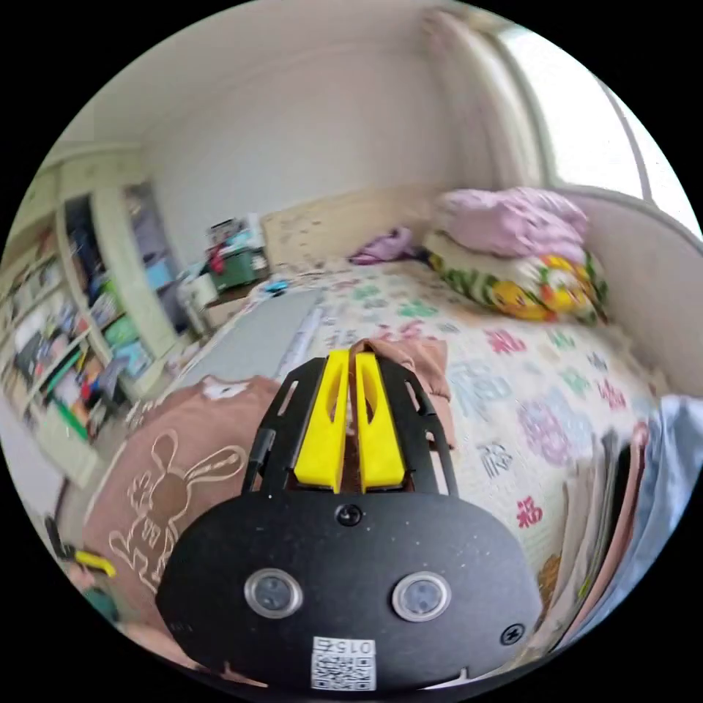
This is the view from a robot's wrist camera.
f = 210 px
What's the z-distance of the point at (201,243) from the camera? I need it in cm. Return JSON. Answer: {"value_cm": 159.8}
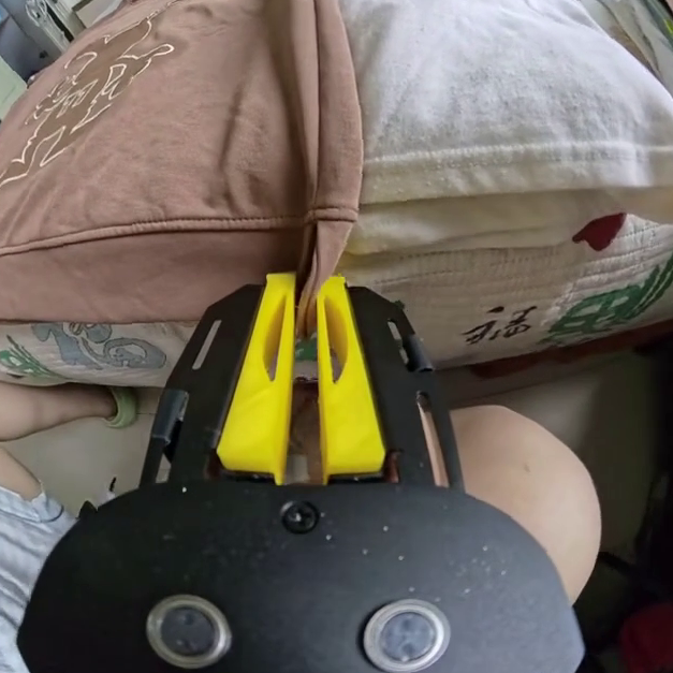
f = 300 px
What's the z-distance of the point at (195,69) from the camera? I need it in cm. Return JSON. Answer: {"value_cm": 14.7}
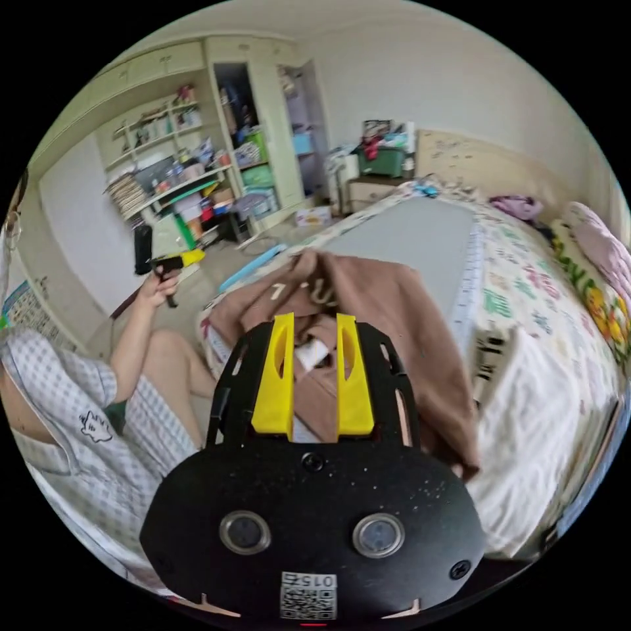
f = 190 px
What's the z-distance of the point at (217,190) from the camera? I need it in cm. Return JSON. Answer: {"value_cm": 153.0}
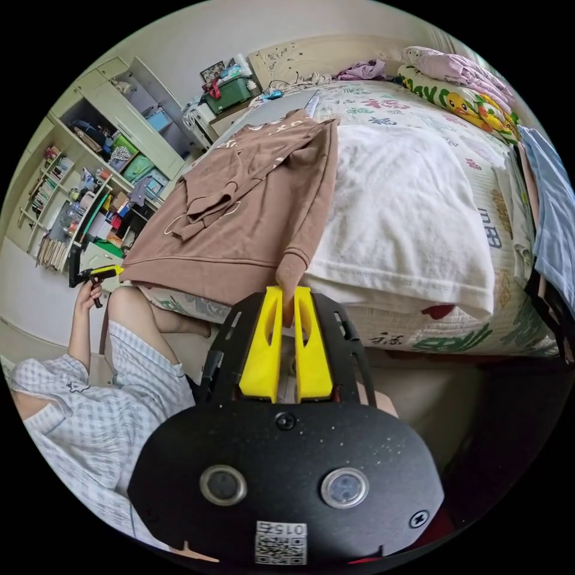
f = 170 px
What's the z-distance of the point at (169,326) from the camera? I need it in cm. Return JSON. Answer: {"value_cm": 51.3}
